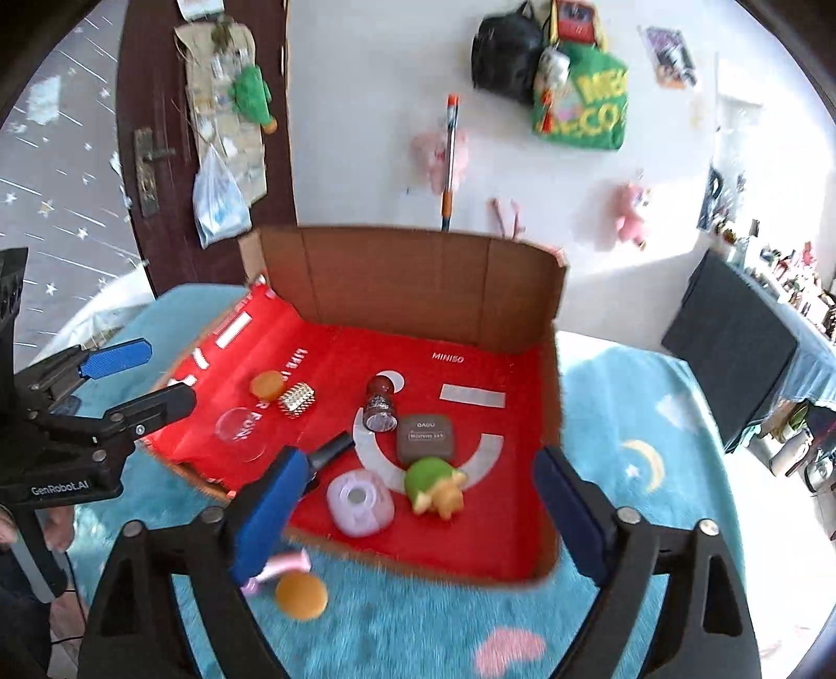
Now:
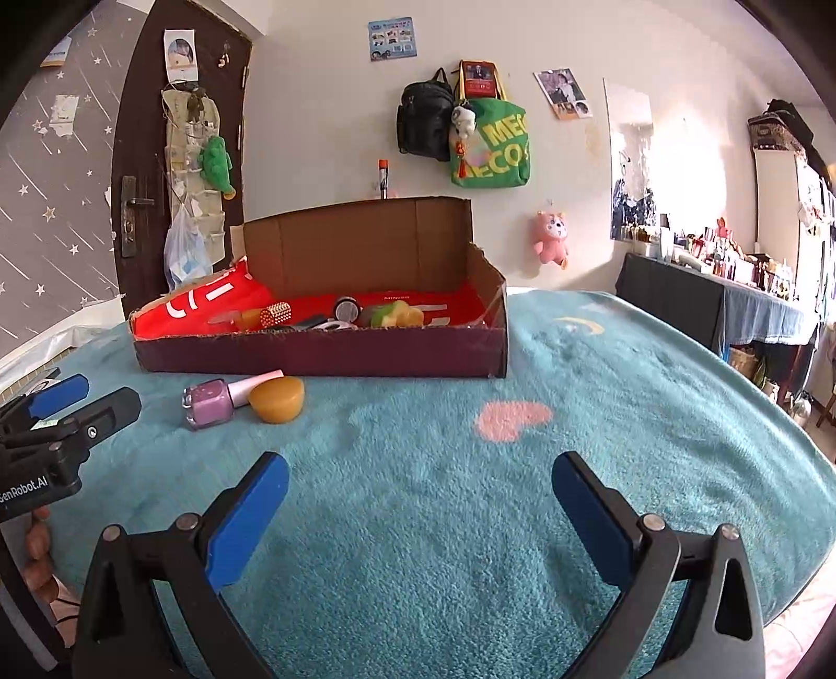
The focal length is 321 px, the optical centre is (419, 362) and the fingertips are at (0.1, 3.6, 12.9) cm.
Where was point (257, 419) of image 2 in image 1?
[284, 610]
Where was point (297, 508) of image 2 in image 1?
out of view
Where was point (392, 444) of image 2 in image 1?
[402, 664]
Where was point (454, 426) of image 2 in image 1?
[456, 654]
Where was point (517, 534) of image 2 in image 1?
out of view
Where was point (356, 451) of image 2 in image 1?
[372, 665]
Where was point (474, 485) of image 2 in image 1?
out of view
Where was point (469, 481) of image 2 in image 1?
out of view
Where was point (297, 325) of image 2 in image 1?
[318, 454]
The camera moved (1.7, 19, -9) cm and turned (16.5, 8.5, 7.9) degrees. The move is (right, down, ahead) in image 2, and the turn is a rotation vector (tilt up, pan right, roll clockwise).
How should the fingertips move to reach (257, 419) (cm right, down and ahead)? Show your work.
Same point in image 1: (284, 610)
Lens distortion: too large to triangulate
Depth ≈ 18.5 cm
Right of the camera ≈ -10.4 cm
Down from the camera ≈ 3.7 cm
From the fingertips = (right, down, depth) - fingertips = (-10.4, 3.7, 18.5) - (0.1, 3.6, 12.9) = (-10.5, 0.1, 5.6) cm
Between the fingers? no
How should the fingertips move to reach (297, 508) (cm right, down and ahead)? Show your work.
Same point in image 1: out of view, so can't triangulate
Depth ≈ 12.4 cm
Right of the camera ≈ -5.4 cm
Down from the camera ≈ 6.5 cm
From the fingertips = (right, down, depth) - fingertips = (-5.4, 6.5, 12.4) - (0.1, 3.6, 12.9) = (-5.5, 2.9, -0.5) cm
Between the fingers? no
